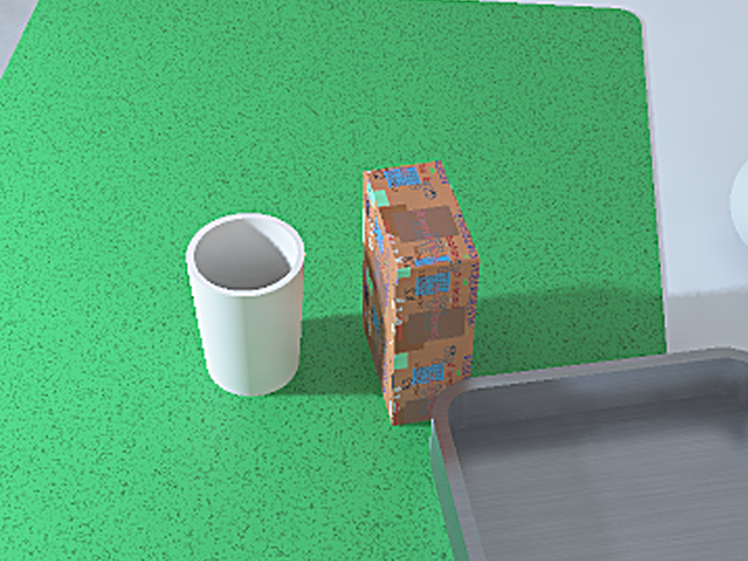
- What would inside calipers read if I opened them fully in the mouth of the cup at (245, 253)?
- 4.8 cm
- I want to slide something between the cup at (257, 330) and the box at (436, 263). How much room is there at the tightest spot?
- 3.1 cm
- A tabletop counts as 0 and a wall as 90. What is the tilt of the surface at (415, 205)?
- 0 deg
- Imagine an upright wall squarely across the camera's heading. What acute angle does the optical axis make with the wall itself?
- 44 deg
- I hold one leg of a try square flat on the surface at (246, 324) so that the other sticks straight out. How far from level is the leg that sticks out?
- 3 deg
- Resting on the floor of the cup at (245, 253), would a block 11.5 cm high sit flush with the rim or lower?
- no
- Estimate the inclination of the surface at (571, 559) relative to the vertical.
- 90 deg
